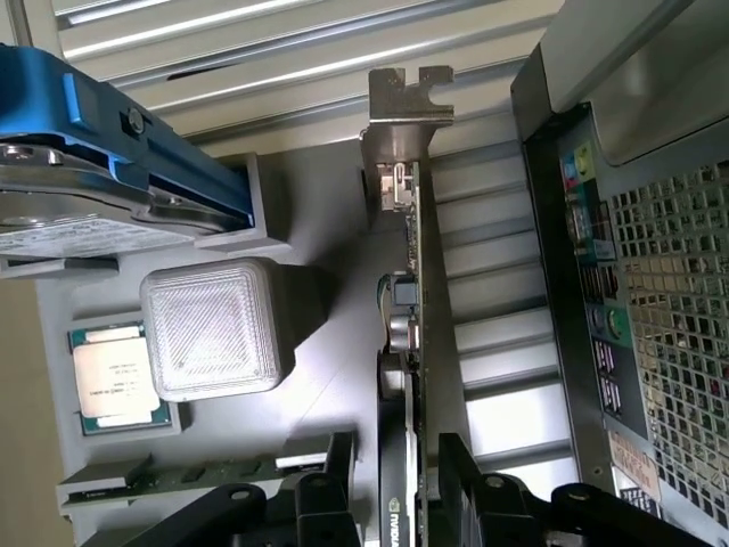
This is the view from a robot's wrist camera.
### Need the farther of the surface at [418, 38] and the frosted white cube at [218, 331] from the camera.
the surface at [418, 38]

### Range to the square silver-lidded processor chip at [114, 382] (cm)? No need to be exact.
22 cm

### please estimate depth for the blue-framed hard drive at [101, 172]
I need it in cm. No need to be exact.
11 cm

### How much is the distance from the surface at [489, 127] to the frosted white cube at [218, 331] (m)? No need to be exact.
0.19 m

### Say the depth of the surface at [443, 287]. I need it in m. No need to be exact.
0.23 m

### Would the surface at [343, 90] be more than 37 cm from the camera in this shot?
no

